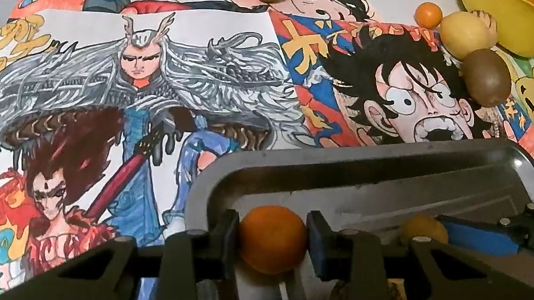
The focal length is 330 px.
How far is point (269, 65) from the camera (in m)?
0.250
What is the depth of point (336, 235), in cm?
11.1
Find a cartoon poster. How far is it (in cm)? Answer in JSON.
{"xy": [81, 140], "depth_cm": 16.7}
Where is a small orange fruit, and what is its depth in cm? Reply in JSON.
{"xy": [273, 234], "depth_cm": 14.4}
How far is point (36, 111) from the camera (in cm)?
16.7
